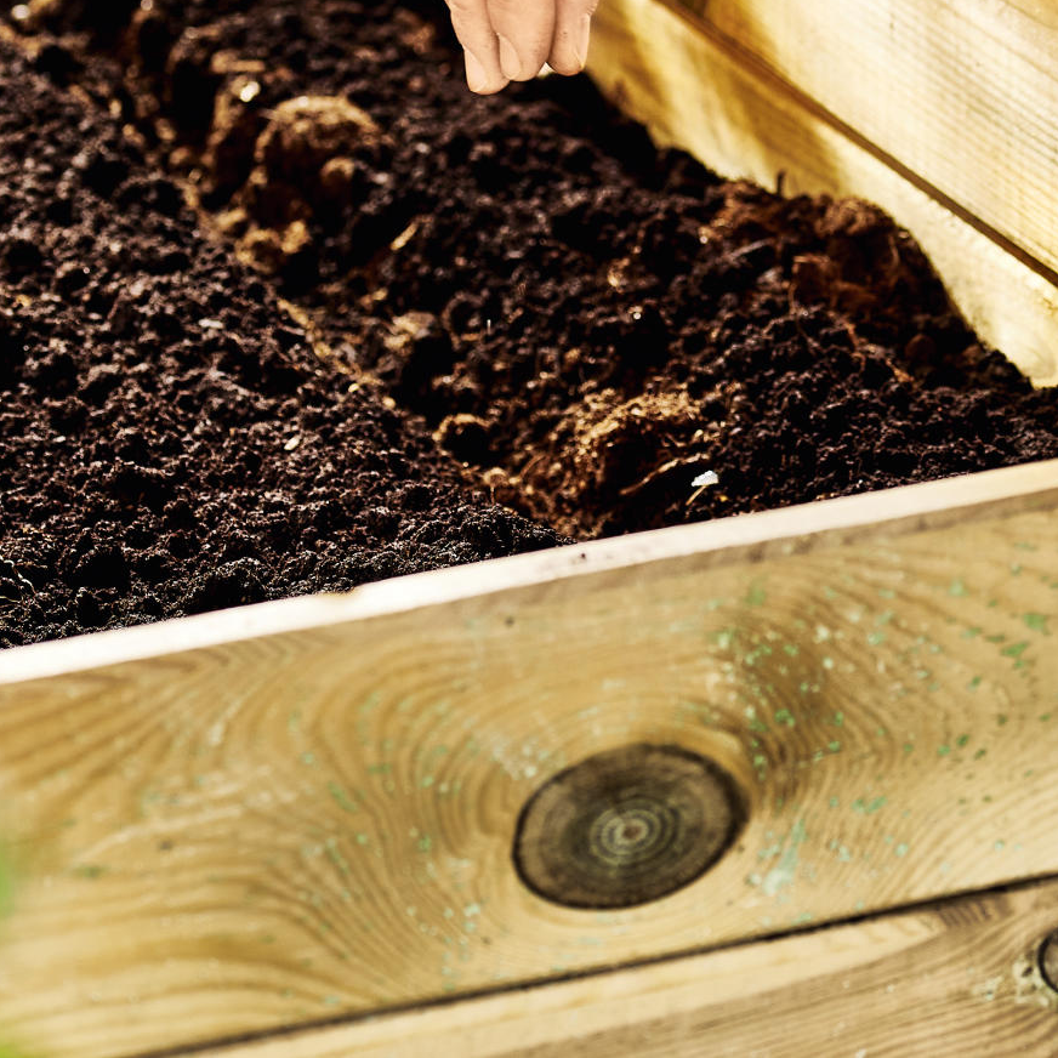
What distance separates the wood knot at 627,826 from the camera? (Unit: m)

The distance from the camera to the wood knot at 627,826 comes out to 1.1 m.

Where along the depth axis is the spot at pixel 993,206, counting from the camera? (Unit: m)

From the lens, the spot at pixel 993,206 is about 1.4 m away.

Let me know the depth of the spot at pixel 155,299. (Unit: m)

The range from the camera to the spot at pixel 155,299 is 1.5 m.

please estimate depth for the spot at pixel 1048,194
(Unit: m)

The spot at pixel 1048,194 is at a depth of 1.4 m.

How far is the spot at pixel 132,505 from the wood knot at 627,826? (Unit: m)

The spot at pixel 132,505 and the wood knot at 627,826 are 0.3 m apart.

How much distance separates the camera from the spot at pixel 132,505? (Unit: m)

The depth of the spot at pixel 132,505 is 1.4 m.

